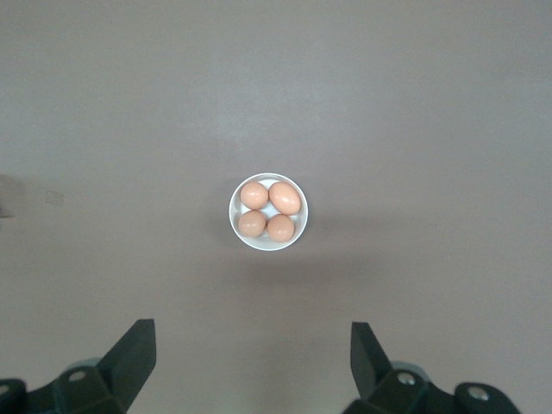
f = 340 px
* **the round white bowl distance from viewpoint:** 51 cm
